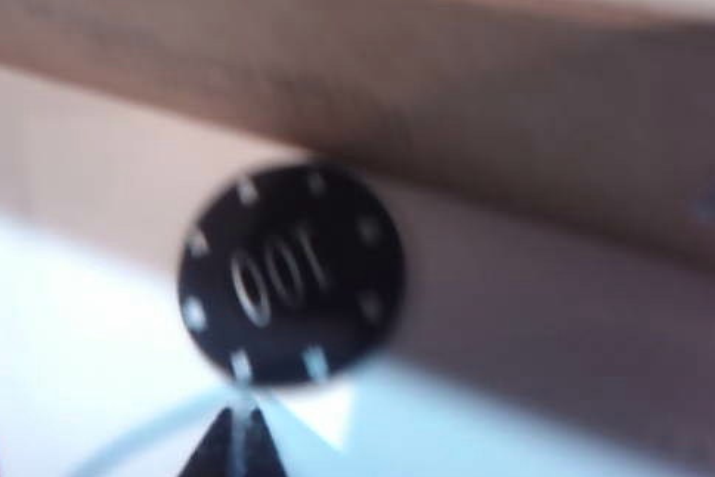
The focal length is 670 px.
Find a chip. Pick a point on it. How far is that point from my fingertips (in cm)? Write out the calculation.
Where the fingertips would meet: at (241, 411), depth ~ 9.6 cm
Chip: at (291, 272), depth ~ 10.9 cm
Forward = object depth - fingertip depth = 10.9 - 9.6 = 1.3 cm
Right of the fingertips ~ 0.7 cm
Down from the fingertips ~ -1.7 cm
Total distance = sqrt(forward**2 + right**2 + down**2) = sqrt(1.3**2 + 0.7**2 + (-1.7)**2) = 2.3 cm
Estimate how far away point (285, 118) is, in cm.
9.6
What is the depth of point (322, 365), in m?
0.105
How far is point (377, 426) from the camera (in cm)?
10.1
